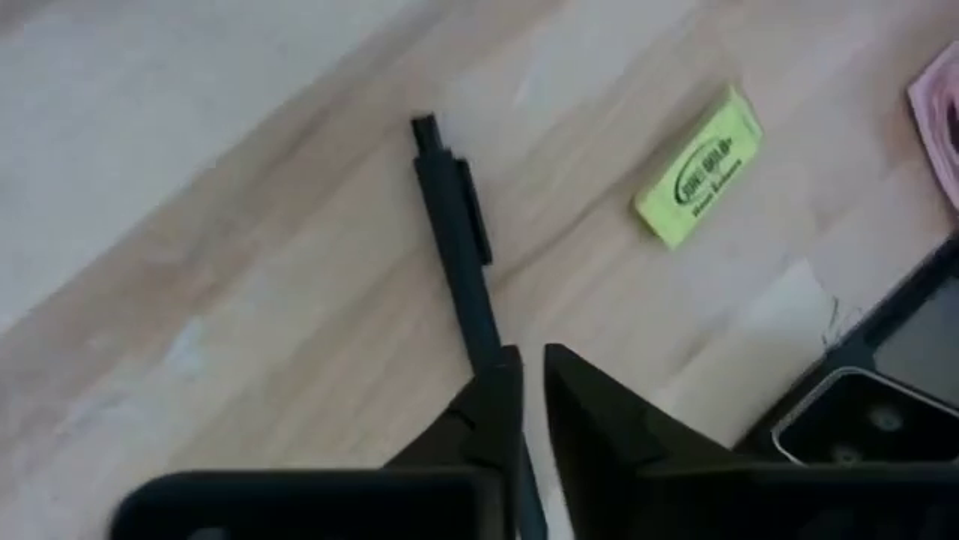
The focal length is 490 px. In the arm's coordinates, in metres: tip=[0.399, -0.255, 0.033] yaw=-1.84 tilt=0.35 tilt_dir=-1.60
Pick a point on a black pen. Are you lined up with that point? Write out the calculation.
Black pen: at (456, 246)
Spot straight below the gripper: (487, 320)
Offset right in the picture ≈ -0.008 m
Offset up in the picture ≈ 0.021 m
Picture right, in the arm's axes = (cos(yaw), sin(yaw)) = (cos(-1.84), sin(-1.84)) = (-0.266, -0.964)
Picture up, in the arm's axes = (-sin(yaw), cos(yaw)) = (0.964, -0.266)
Move = offset right × picture right + offset up × picture up = -0.008 × (-0.266, -0.964) + 0.021 × (0.964, -0.266) = (0.022, 0.002) m
New position = tip + move = (0.399, -0.255) + (0.022, 0.002) = (0.421, -0.253) m
Length of the move = √(0.022² + 0.002²) = 0.022 m
Lined up (within 0.02 m)? 0.022 ≥ 0.02, so no
